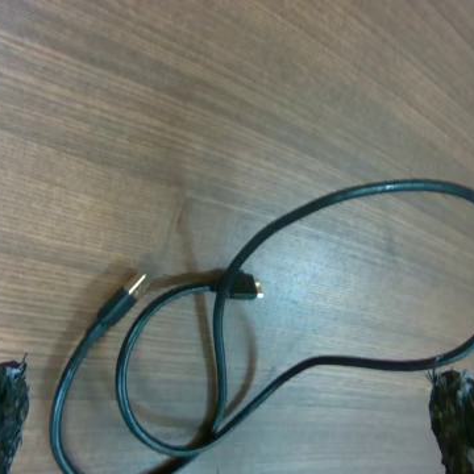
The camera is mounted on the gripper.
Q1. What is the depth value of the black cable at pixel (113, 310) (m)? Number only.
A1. 0.216

